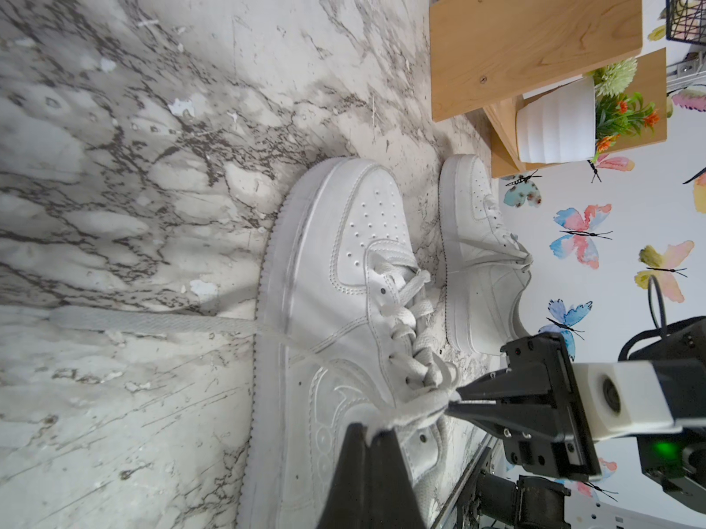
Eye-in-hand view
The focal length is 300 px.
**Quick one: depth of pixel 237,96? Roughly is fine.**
approx. 7 in

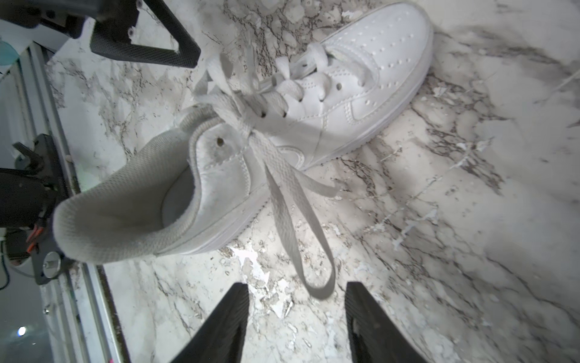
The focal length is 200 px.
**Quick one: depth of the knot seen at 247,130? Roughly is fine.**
approx. 4 in

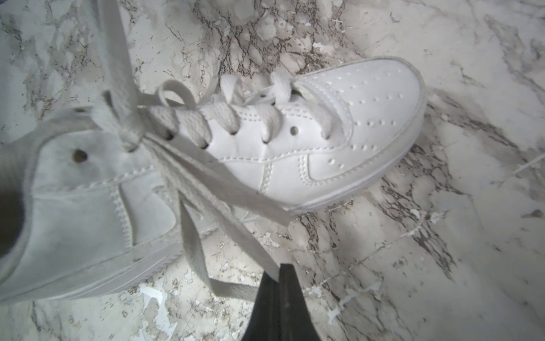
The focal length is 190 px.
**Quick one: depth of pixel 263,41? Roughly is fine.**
approx. 8 in

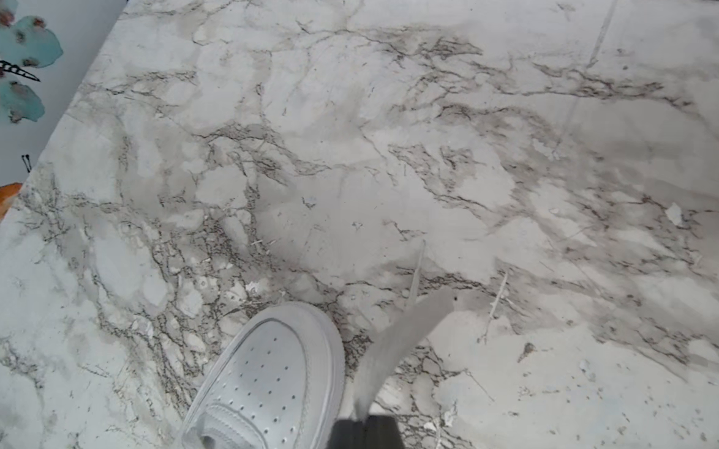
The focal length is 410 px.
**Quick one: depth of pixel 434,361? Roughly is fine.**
approx. 11 in

